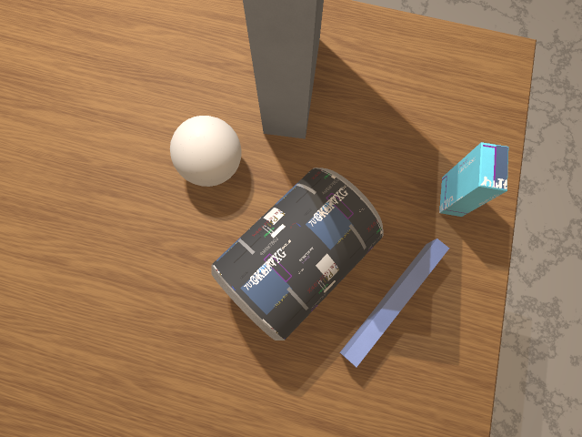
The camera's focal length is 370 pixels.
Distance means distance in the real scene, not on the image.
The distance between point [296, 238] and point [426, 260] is 11.3 cm.
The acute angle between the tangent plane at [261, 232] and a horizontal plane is 41 deg.
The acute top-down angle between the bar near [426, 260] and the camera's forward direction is 42 deg.
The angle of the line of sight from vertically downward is 14 deg.
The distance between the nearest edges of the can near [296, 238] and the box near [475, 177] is 6.5 cm.
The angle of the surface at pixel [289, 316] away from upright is 40 deg.
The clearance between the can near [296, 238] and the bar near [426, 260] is 3.5 cm.
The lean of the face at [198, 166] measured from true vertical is 42 deg.
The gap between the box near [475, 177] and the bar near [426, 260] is 3.0 cm.
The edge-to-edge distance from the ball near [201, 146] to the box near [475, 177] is 17.3 cm.
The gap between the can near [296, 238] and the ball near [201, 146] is 4.7 cm.
